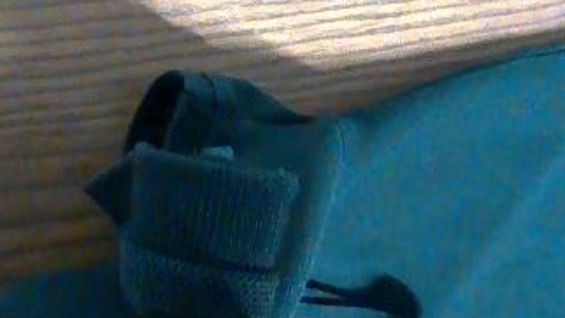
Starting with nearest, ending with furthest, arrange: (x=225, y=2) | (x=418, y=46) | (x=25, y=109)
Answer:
(x=25, y=109), (x=225, y=2), (x=418, y=46)

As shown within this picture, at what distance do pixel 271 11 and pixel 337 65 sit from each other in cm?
3.9

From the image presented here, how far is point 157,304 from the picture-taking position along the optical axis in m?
0.098

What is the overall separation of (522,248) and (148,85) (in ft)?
0.687

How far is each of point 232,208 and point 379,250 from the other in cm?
17.7

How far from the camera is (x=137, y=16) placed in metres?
0.204

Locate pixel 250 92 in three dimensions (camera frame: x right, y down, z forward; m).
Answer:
(-0.012, -0.024, 0.208)

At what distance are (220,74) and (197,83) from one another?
13 mm

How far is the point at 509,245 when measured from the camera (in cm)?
29.9

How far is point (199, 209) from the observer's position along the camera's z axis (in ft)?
0.322

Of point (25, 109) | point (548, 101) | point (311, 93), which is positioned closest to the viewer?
point (25, 109)

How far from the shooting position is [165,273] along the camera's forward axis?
0.097 metres

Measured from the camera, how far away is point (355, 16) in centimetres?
25.0

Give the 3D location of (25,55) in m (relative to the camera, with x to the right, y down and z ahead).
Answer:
(-0.088, -0.036, 0.187)

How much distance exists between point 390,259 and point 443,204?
0.037m

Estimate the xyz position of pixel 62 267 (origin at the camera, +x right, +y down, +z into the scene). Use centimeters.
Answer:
(-8.0, 3.9, 19.9)

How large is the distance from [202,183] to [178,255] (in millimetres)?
13

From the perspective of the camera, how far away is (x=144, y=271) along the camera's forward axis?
9.7cm

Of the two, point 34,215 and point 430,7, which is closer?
point 34,215

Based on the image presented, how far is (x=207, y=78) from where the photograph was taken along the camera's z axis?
199 millimetres

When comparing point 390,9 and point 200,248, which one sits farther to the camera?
point 390,9

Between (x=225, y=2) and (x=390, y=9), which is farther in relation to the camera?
(x=390, y=9)

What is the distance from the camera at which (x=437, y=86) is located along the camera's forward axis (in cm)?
26.9
